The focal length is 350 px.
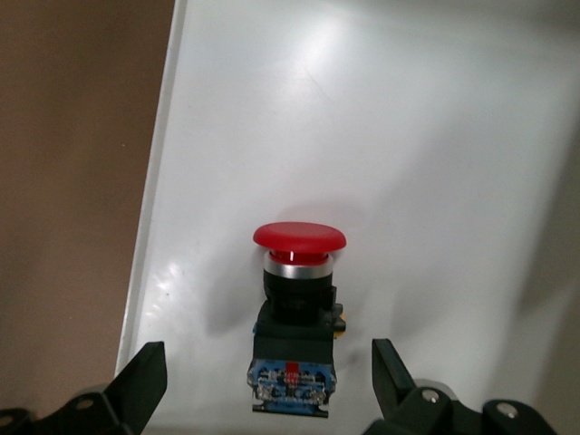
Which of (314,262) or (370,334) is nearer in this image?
(314,262)

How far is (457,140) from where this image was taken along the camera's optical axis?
199mm

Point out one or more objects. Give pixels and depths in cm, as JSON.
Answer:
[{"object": "white drawer floor", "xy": [408, 136], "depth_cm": 20.2}, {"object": "button", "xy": [297, 299], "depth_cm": 18.7}]

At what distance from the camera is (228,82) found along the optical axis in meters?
0.206

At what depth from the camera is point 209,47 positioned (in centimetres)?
20.4

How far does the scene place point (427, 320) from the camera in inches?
8.57

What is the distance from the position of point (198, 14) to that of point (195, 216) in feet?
0.387

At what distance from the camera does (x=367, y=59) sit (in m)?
0.196

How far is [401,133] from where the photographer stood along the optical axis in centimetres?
20.2

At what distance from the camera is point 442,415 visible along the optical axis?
0.096 metres

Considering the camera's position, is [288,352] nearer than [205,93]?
Yes

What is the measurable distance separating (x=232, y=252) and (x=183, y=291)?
0.041 metres

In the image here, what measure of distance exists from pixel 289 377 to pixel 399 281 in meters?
0.088

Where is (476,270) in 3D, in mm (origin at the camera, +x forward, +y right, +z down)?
(212, 112, 31)

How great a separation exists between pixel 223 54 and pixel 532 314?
24.3cm

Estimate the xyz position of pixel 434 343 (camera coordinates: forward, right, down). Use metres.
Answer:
(0.219, 0.090, 0.079)

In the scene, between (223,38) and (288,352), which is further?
(223,38)

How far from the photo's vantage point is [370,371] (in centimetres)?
22.3
